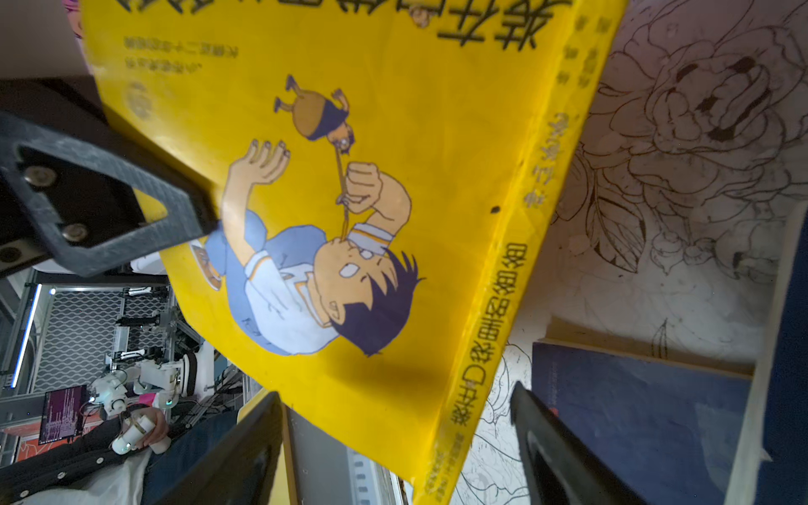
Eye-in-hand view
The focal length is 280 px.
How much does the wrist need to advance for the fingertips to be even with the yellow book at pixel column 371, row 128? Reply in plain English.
For the fingertips to be even with the yellow book at pixel column 371, row 128, the arm must advance 2.2 cm.
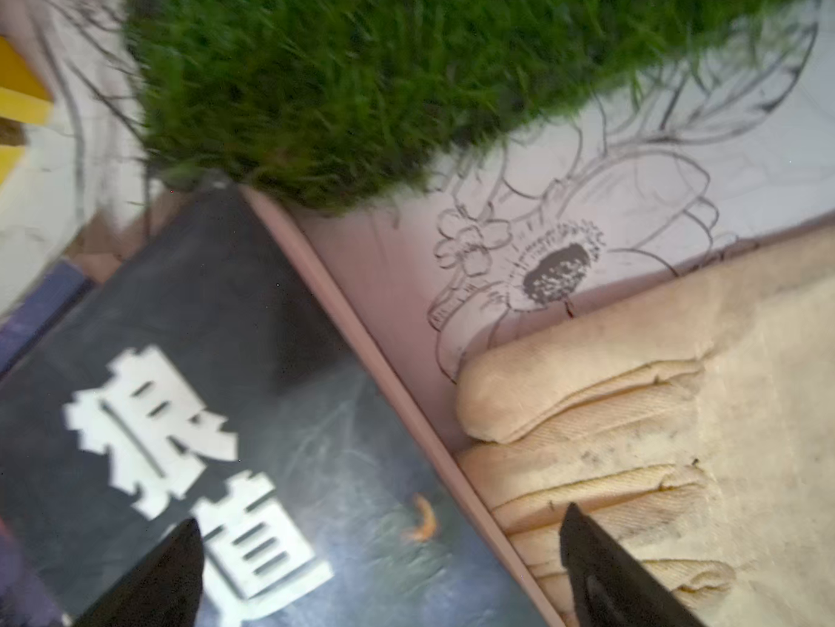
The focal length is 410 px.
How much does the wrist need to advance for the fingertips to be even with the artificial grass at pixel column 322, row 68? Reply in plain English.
For the fingertips to be even with the artificial grass at pixel column 322, row 68, the arm must advance 8.6 cm.
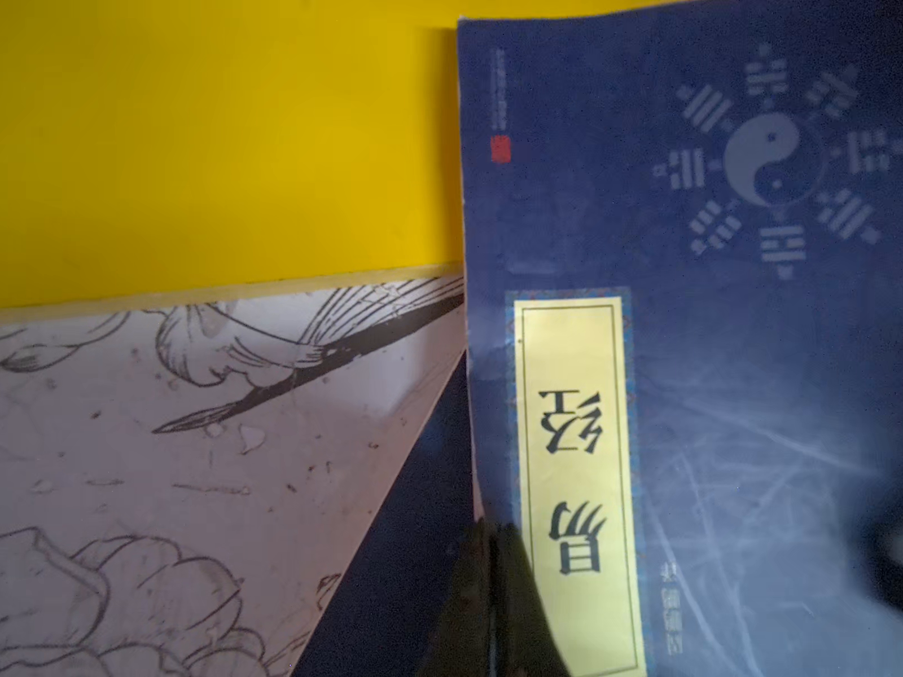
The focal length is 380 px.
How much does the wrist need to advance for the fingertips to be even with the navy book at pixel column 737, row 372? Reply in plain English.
For the fingertips to be even with the navy book at pixel column 737, row 372, the arm must advance 2.2 cm.
